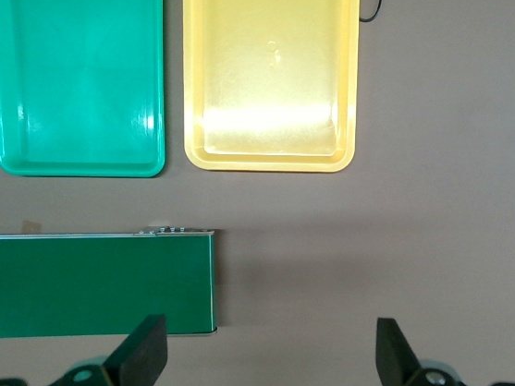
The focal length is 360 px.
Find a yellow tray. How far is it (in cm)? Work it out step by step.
Pixel: (267, 76)
Opposite edges: (183, 72), (357, 72)
Span in pixels = 357 - 183 = 174 px
Actual span ≈ 26.6 cm
Distance = focal length × actual span / span in pixels = 360 × 26.6 / 174 = 55.0 cm
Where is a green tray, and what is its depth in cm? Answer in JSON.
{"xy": [84, 76], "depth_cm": 55.5}
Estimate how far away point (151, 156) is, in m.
0.571
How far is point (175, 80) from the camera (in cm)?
56.3
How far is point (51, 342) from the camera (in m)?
0.595
